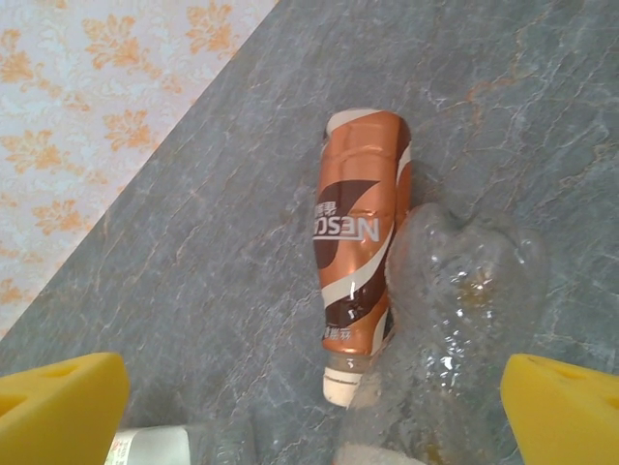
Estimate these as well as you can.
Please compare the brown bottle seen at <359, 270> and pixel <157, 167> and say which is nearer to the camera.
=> The brown bottle seen at <359, 270>.
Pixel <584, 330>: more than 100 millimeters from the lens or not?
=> Yes.
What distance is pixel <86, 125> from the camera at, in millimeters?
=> 397 millimeters.
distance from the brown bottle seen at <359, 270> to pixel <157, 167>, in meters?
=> 0.322 meters.
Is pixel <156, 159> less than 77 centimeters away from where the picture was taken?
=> Yes.
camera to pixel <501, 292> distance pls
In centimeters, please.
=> 15.9 centimeters.
